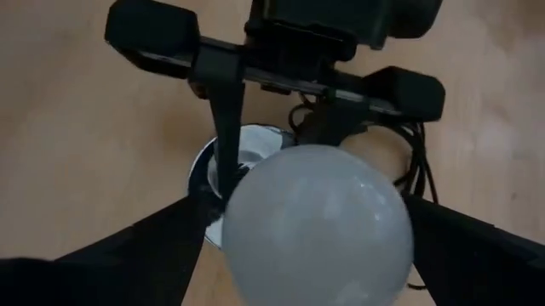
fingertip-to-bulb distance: 3 cm
